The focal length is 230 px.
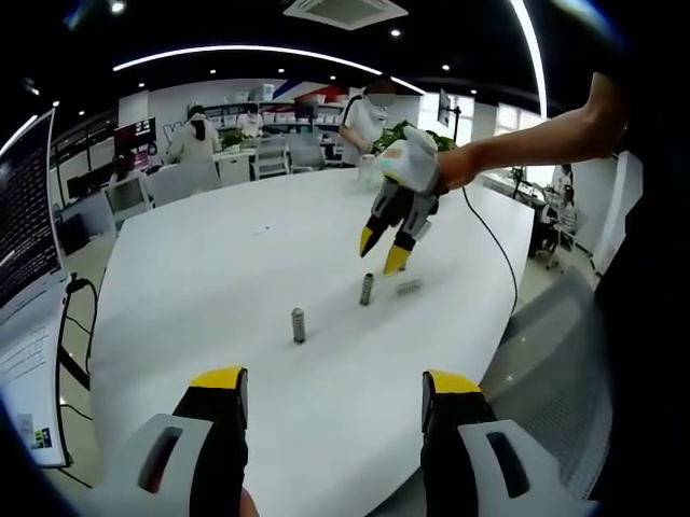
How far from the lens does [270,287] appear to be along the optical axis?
394 mm

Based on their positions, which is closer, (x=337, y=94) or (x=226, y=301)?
(x=226, y=301)

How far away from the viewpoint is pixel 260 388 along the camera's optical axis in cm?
23.5

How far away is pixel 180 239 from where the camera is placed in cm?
52.9

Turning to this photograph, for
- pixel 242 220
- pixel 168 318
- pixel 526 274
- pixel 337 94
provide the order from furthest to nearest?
pixel 337 94
pixel 526 274
pixel 242 220
pixel 168 318

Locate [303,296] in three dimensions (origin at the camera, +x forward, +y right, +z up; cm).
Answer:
(37.8, -6.0, -4.7)

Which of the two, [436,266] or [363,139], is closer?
[436,266]

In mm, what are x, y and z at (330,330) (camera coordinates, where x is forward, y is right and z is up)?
(323, -13, -89)

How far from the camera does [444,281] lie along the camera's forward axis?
1.428 ft

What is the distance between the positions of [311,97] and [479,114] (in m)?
4.561

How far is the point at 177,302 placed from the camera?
33.6cm

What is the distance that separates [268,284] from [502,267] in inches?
22.73

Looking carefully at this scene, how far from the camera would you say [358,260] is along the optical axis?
48.2 cm

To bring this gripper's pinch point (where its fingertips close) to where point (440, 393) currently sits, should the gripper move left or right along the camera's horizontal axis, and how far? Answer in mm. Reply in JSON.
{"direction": "right", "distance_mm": 40}

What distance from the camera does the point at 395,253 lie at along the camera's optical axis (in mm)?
317

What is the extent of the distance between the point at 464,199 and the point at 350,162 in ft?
3.128

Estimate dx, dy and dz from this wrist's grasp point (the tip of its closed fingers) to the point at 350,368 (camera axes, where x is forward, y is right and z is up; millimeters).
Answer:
(154, 11, -69)

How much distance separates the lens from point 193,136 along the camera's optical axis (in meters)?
1.704

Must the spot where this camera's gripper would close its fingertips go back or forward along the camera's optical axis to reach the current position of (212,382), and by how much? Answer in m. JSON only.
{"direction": "back", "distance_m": 0.032}

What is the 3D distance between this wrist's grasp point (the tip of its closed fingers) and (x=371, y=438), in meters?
0.149

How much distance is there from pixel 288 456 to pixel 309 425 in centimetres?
4.4

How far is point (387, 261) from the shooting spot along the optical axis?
1.068 feet

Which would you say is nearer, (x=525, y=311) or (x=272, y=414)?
(x=272, y=414)

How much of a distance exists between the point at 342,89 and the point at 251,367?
24.240 feet

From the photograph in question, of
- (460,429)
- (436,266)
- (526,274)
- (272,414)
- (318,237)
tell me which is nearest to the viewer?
(460,429)

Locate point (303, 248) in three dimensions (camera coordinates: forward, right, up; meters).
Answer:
(0.513, -0.081, 0.046)

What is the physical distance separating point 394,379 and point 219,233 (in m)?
0.555
